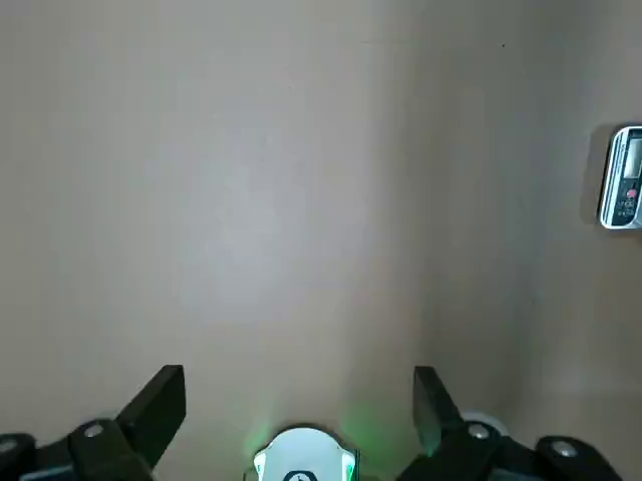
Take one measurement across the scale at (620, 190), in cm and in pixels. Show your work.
True size ≈ 14.7 cm
Edge pixels: (620, 129), (620, 228)
Size in the image = 228 - 129 = 99 px
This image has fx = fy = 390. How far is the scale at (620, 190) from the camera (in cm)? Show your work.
Distance from the camera = focal length × true size / size in the image = 390 × 14.7 / 99 = 57.9 cm
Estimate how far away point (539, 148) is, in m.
0.571
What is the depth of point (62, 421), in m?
0.728
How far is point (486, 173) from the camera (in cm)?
58.3
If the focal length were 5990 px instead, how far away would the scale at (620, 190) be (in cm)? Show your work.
Distance from the camera = focal length × true size / size in the image = 5990 × 14.7 / 99 = 889.4 cm
